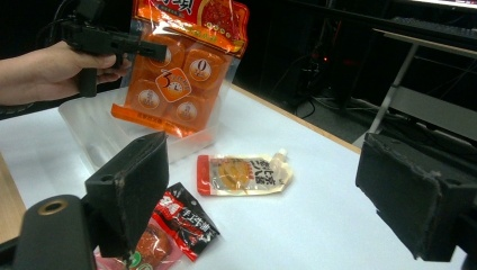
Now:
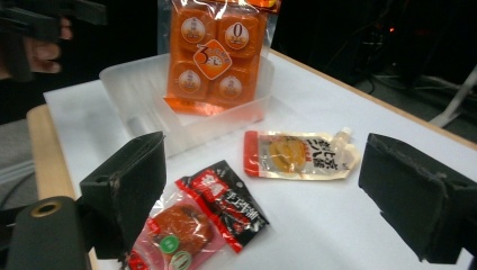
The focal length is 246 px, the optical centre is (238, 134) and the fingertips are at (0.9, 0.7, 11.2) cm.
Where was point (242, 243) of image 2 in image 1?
[197, 252]
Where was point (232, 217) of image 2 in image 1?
[187, 231]
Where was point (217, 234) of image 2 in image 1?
[175, 247]
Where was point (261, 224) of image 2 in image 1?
[212, 234]
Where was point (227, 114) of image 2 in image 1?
[182, 141]
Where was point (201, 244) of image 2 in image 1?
[161, 256]
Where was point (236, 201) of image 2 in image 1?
[191, 217]
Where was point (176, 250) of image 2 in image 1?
[139, 263]
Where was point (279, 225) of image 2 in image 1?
[228, 234]
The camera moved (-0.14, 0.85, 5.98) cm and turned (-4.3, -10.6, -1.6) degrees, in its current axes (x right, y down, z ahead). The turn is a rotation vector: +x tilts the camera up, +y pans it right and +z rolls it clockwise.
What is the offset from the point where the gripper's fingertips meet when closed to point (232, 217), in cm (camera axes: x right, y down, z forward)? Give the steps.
Same point in image 1: (187, 231)
Lens distortion: small
Corrected for the turn = (187, 231) rotated by (4.3, 10.6, 1.6) degrees = (232, 208)
Shift in y = 208 - 217 = -9 px, too small to triangulate
Depth by eye ≈ 26.4 cm
Right of the camera = (x - centre x) · depth / focal length = (232 - 238) · 26.4 / 246 = -0.6 cm
Down from the camera = (y - centre y) · depth / focal length = (217 - 134) · 26.4 / 246 = 8.9 cm
Offset = (right, down, depth) - fingertips = (-0.6, 8.9, 26.4) - (0.9, 0.7, 11.2) = (-1.5, 8.2, 15.2) cm
Would the fingertips close on that exact spot? no
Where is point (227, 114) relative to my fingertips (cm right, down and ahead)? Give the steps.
Same point in image 1: (182, 141)
Lens distortion: small
Corrected for the turn = (182, 141) rotated by (4.3, 10.6, 1.6) degrees = (229, 122)
Shift in y = 122 - 114 = 8 px, too small to triangulate
Depth by eye ≈ 35.6 cm
Right of the camera = (x - centre x) · depth / focal length = (227 - 238) · 35.6 / 246 = -1.6 cm
Down from the camera = (y - centre y) · depth / focal length = (114 - 134) · 35.6 / 246 = -2.9 cm
Offset = (right, down, depth) - fingertips = (-1.6, -2.9, 35.6) - (0.9, 0.7, 11.2) = (-2.5, -3.6, 24.4) cm
Would the fingertips close on that exact spot? no
